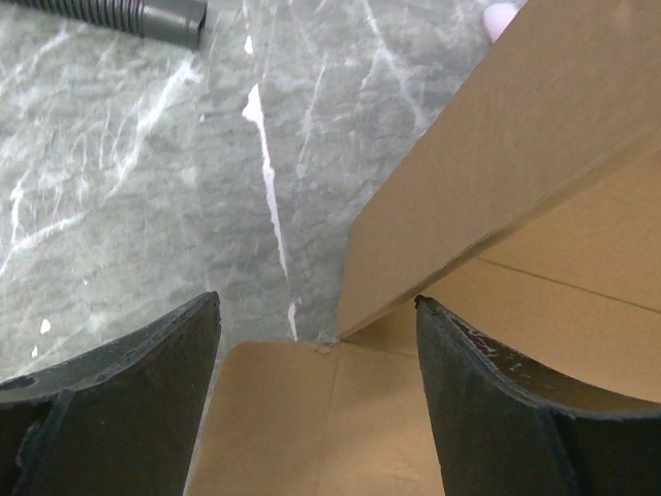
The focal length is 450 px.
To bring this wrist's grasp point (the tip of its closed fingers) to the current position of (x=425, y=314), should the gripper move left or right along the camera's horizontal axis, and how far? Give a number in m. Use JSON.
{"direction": "right", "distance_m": 0.033}

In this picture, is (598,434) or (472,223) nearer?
(598,434)

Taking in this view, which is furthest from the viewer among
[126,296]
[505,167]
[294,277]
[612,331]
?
[612,331]

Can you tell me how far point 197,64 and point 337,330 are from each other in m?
0.149

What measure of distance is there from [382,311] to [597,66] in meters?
0.101

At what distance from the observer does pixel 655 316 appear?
25.0 centimetres

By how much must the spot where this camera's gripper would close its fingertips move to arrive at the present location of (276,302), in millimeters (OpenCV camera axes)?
(-21, 7, 57)

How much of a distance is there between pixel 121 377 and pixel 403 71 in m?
0.233

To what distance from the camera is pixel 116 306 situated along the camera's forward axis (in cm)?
18.8

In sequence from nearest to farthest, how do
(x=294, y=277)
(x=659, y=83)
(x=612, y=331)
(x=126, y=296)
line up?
1. (x=659, y=83)
2. (x=126, y=296)
3. (x=294, y=277)
4. (x=612, y=331)

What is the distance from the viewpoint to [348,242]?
222mm

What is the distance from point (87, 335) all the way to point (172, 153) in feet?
0.292

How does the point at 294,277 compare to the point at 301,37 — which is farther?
the point at 301,37

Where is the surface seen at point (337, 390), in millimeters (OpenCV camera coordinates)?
(3, 64, 201)

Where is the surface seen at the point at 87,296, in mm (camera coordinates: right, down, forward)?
(-101, 20, 186)

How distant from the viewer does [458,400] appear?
0.323ft

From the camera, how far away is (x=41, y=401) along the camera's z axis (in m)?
0.062

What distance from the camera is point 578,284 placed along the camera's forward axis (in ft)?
0.782

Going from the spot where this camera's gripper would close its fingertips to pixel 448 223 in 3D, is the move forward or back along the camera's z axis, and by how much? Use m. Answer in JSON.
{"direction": "back", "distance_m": 0.025}

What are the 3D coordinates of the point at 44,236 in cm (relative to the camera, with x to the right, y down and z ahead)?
(-12.0, -0.5, 18.7)

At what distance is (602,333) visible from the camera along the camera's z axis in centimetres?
24.0

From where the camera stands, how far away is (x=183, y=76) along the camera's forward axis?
0.222m

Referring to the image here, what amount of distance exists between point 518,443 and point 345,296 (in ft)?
0.457

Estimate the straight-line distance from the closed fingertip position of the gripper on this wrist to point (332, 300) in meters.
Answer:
0.065

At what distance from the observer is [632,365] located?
9.44 inches

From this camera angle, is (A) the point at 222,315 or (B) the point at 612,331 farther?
(B) the point at 612,331

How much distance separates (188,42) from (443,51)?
0.151m
